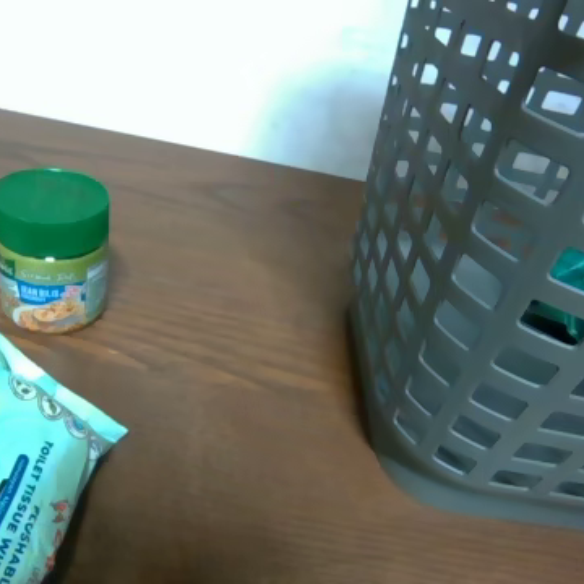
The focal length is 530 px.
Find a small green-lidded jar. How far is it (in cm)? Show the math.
Pixel: (49, 201)
Opposite edges: (50, 169), (50, 331)
Size in pixels = 331 - 169 = 162 px
Actual size ≈ 9.9 cm
Depth = focal length * actual size / size in pixels = 530 * 9.9 / 162 = 32.4 cm
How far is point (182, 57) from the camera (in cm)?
54.7
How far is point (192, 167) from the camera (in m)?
0.56
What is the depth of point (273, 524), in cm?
26.2
